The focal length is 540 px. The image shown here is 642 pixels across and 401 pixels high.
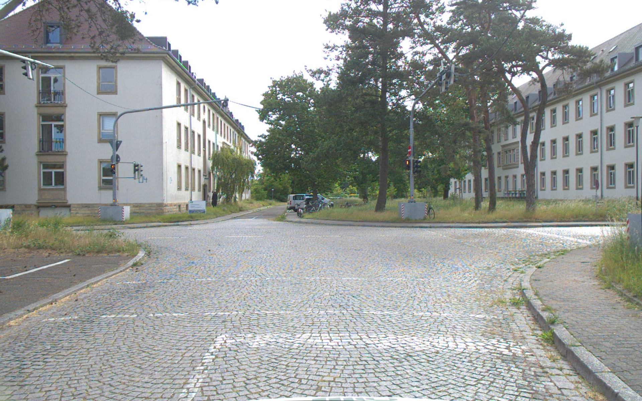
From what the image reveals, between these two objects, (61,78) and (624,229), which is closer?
(624,229)

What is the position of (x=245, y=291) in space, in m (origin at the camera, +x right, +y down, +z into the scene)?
(-1.30, 1.45, 8.70)

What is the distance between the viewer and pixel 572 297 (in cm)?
780

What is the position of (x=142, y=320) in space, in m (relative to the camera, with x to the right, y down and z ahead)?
(-2.28, 1.47, 6.73)

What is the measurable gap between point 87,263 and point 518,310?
9318 millimetres

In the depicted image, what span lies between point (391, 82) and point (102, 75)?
2219 cm

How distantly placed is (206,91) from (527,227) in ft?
159

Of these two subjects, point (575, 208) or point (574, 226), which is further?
point (575, 208)

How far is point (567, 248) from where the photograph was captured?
657 inches

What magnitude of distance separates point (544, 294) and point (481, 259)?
5.18 m

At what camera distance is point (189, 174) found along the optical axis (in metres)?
50.7

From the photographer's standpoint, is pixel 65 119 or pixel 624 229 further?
pixel 65 119

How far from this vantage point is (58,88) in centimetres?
4508

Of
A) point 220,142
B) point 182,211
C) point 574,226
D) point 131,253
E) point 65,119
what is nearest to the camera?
point 131,253

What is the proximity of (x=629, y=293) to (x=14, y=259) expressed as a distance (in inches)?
496

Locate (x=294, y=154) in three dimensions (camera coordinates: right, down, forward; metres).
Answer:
(-3.00, -3.78, 50.23)

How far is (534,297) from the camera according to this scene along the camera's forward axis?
7.85m

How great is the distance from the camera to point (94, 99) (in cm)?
4141

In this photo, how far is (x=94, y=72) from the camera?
136 ft

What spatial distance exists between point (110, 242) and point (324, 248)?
5890 mm

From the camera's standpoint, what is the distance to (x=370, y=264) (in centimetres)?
1209

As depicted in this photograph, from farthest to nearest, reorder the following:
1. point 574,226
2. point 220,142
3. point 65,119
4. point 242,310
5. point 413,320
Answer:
point 220,142 > point 65,119 > point 574,226 > point 242,310 > point 413,320

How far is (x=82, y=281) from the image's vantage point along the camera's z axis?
10120mm
